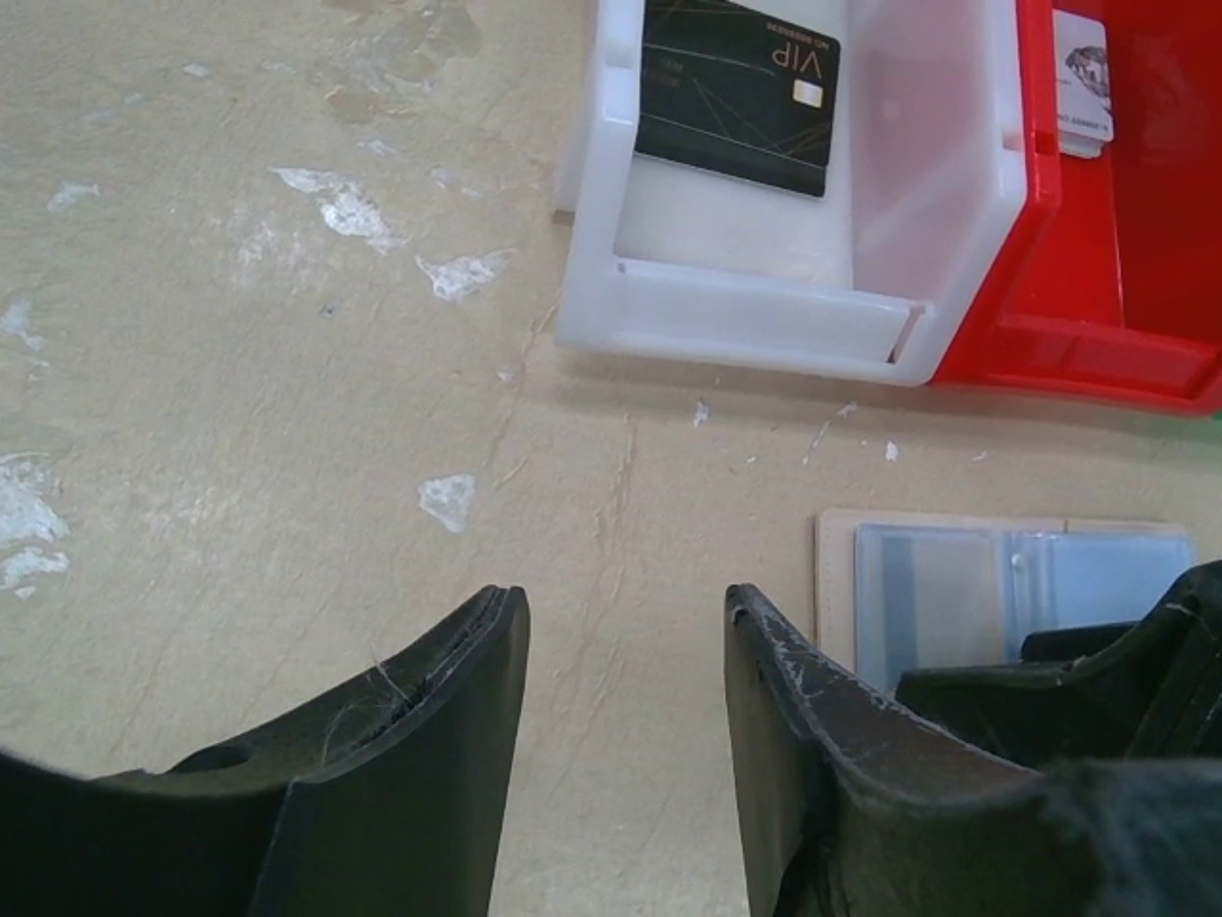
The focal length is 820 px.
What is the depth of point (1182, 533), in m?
0.321
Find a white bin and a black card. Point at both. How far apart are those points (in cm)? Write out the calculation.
White bin: at (711, 249), depth: about 27.8 cm
Black card: at (739, 71), depth: about 28.7 cm
Difference in the image plane: about 6.6 cm
Depth difference = 28.7 - 27.8 = 0.9 cm
Total distance = sqrt(difference in the image plane^2 + depth difference^2) = sqrt(6.6^2 + 0.9^2) = 6.7 cm
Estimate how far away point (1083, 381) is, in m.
0.274
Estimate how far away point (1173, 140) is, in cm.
30.8
